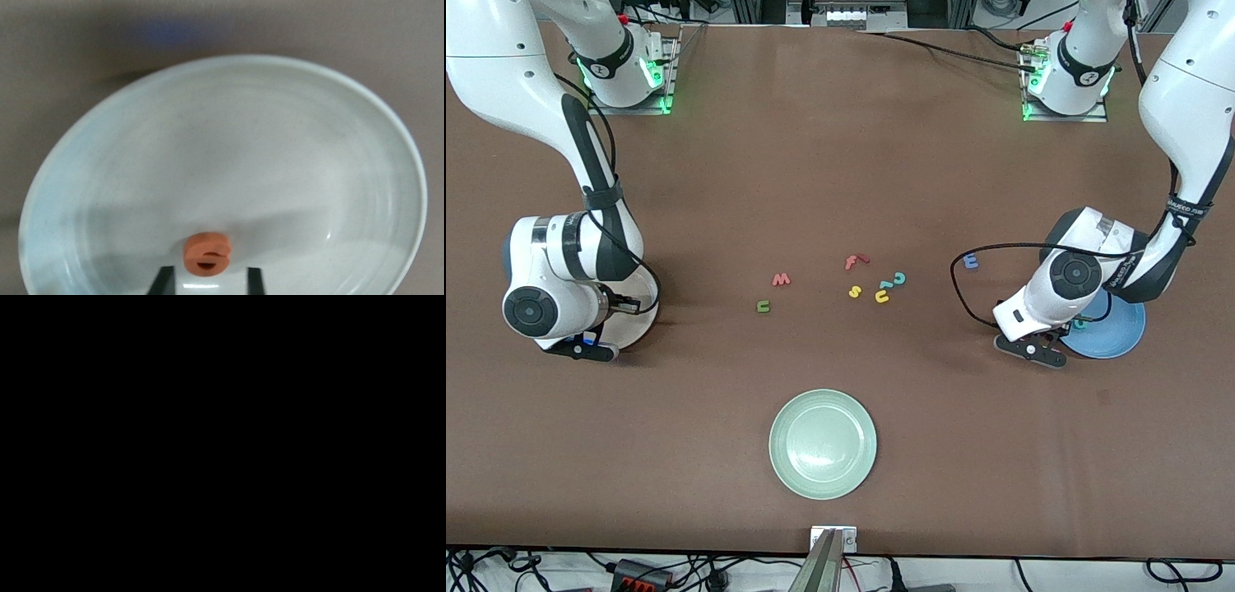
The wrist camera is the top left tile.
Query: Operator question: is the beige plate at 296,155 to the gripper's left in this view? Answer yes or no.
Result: No
